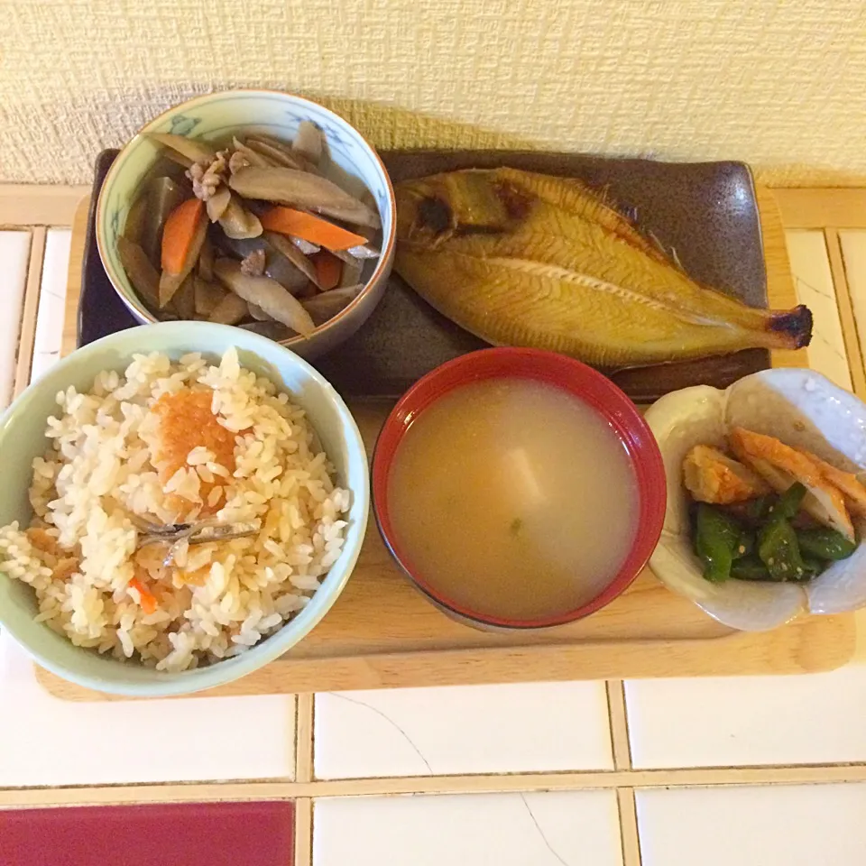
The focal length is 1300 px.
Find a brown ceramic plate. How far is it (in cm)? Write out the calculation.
Location: (437, 340)
Endpoints: (79, 329), (756, 237)
Size in pixels = √((756 − 79)² + (329 − 237)²) = 683 px
True size ≈ 29.2 cm
Depth = focal length × true size / size in pixels = 1300 × 29.2 / 683 = 55.6 cm
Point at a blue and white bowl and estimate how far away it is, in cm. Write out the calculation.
Location: (220, 128)
Endpoints: (117, 158), (393, 220)
Size in pixels = √((393 − 117)² + (220 − 158)²) = 283 px
True size ≈ 11.1 cm
Depth = focal length × true size / size in pixels = 1300 × 11.1 / 283 = 51.0 cm
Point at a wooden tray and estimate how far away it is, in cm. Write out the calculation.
Location: (467, 655)
Endpoints: (38, 674), (852, 617)
Size in pixels = √((852 − 38)² + (674 − 617)²) = 816 px
True size ≈ 32.0 cm
Depth = focal length × true size / size in pixels = 1300 × 32.0 / 816 = 51.0 cm
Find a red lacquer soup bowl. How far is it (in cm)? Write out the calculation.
Location: (567, 383)
Endpoints: (389, 419), (662, 505)
Size in pixels = √((662 − 389)² + (505 − 419)²) = 286 px
True size ≈ 10.9 cm
Depth = focal length × true size / size in pixels = 1300 × 10.9 / 286 = 49.5 cm
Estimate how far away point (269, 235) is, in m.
0.52
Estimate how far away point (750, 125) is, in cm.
55.5
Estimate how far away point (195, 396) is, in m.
0.47
